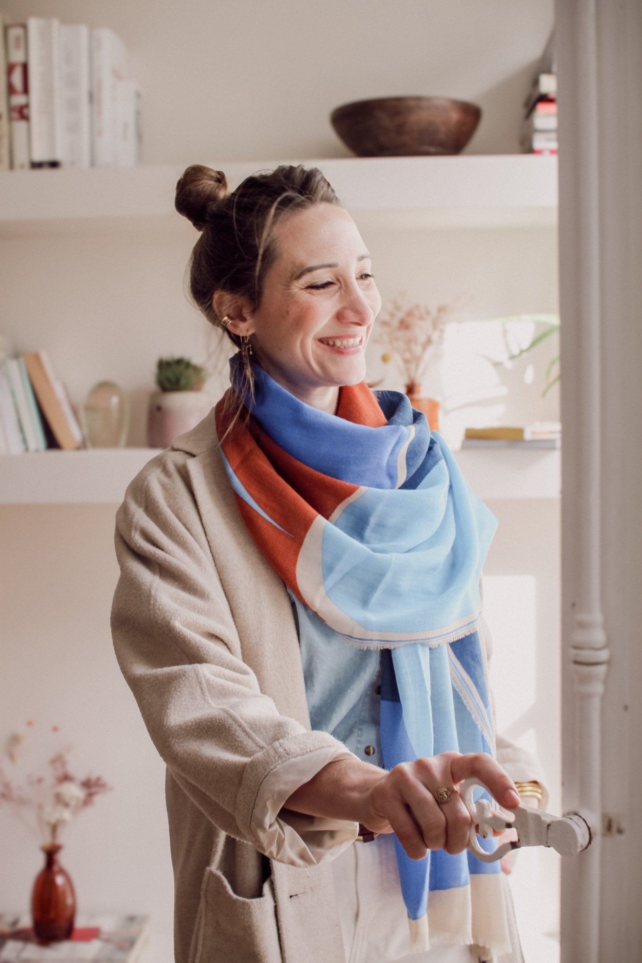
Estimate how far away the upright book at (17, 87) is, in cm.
180.1
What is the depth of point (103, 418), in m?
1.970
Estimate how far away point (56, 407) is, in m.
1.923
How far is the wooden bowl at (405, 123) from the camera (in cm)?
178.3
